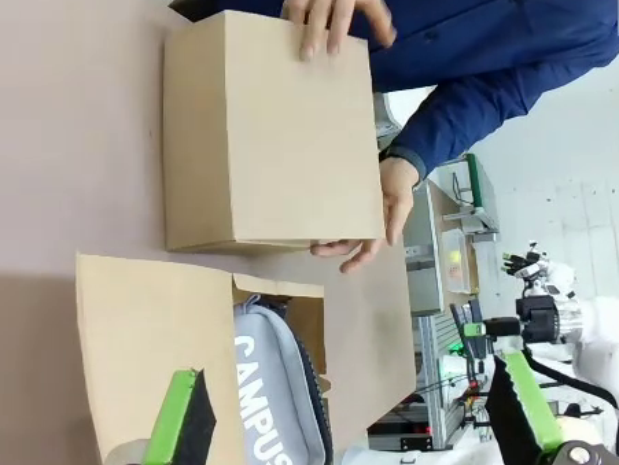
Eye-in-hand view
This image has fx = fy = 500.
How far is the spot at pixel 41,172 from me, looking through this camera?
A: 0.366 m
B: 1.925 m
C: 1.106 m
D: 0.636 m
A
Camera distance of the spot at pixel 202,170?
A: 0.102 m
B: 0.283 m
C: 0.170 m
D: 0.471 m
D
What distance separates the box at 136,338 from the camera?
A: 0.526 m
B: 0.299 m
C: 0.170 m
B
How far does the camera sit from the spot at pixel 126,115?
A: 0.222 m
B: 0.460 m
B
